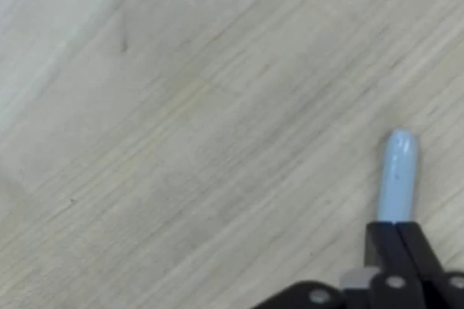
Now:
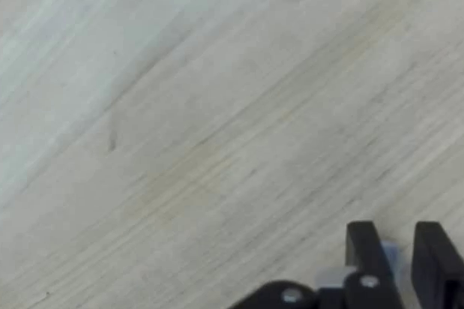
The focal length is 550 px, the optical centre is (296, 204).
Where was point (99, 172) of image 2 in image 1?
[113, 75]
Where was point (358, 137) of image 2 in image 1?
[371, 24]
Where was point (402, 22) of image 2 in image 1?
out of view
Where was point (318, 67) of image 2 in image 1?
out of view
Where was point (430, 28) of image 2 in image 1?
out of view
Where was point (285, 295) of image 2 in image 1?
on the gripper
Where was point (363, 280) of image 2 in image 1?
on the gripper
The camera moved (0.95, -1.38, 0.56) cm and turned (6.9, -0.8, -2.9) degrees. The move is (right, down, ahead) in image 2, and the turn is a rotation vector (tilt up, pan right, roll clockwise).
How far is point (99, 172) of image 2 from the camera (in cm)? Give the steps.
In image 1: (113, 75)
Lens distortion: small
Corrected for the turn = (113, 75) rotated by (-6.9, 0.8, 2.9) degrees = (130, 135)
Shift in y = 135 − 172 = -37 px
Pixels from centre = 135 − 204 = -69 px
Depth = (focal length × move down − pixels from centre × move ahead) ÷ shift = (550 × (-1.38) − (-69) × 0.56) ÷ (-37) = (-759 − (-38.64)) ÷ (-37) = -720.36 ÷ (-37) = 19.5 cm
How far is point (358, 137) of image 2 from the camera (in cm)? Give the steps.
In image 1: (371, 24)
Lens distortion: small
Corrected for the turn = (371, 24) rotated by (-6.9, 0.8, 2.9) degrees = (384, 99)
Shift in y = 99 − 137 = -38 px
Pixels from centre = 99 − 204 = -105 px
Depth = (focal length × move down − pixels from centre × move ahead) ÷ shift = (550 × (-1.38) − (-105) × 0.56) ÷ (-38) = (-759 − (-58.8)) ÷ (-38) = -700.2 ÷ (-38) = 18.4 cm
